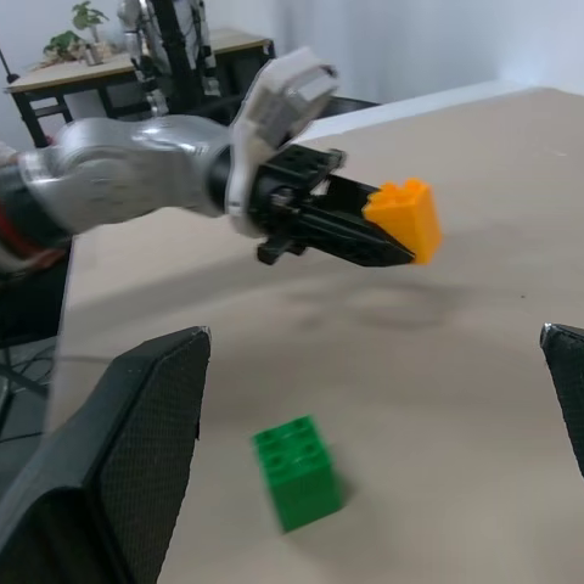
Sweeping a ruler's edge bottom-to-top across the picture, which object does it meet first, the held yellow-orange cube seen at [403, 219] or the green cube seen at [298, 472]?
the green cube
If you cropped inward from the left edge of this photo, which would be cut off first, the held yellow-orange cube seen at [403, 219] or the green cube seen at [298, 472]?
the green cube
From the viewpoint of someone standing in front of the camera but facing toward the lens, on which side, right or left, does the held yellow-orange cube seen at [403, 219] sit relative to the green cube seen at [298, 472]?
left
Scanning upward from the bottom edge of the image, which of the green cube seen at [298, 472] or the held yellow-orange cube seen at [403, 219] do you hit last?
the held yellow-orange cube
